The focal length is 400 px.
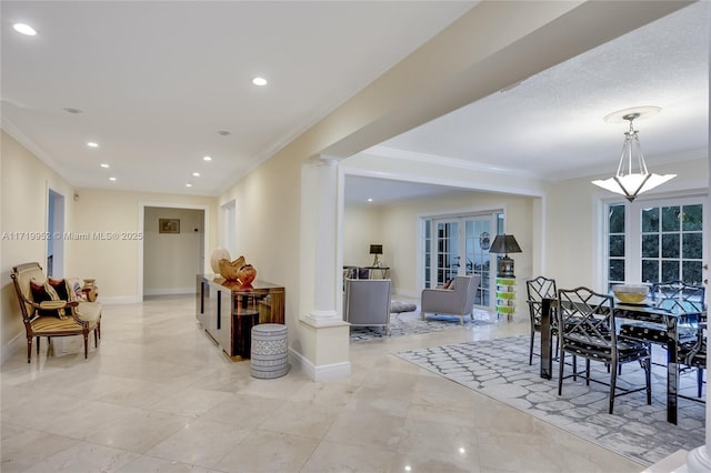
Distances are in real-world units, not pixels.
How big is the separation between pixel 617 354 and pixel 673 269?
10.4 ft

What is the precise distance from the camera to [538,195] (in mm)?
6629

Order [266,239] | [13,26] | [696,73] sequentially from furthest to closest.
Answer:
[266,239] → [696,73] → [13,26]

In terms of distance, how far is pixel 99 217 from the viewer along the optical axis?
8.22 metres

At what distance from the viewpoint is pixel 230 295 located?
4.30 meters

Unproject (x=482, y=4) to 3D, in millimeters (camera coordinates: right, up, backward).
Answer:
(607, 1105, -1893)

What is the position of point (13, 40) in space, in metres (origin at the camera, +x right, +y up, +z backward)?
(-2.03, 1.17, -2.36)

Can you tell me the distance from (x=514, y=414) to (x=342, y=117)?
8.79ft

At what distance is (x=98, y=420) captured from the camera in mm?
2836

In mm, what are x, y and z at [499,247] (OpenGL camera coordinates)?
(2422, -178, -6680)

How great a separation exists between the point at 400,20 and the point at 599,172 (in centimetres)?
527

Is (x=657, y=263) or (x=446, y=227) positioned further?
(x=446, y=227)

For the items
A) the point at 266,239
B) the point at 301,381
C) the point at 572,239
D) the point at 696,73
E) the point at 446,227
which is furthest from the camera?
the point at 446,227

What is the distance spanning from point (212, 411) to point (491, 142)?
4031mm

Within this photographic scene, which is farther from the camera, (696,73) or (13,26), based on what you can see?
(696,73)

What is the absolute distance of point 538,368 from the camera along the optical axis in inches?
164

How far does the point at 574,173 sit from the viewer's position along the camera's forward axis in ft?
20.8

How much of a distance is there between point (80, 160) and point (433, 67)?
5.64 metres

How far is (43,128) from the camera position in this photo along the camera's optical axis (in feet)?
13.6

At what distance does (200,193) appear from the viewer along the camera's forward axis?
9.02 m

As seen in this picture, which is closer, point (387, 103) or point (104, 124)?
point (387, 103)

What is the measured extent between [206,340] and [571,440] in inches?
171

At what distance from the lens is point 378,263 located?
11.0m
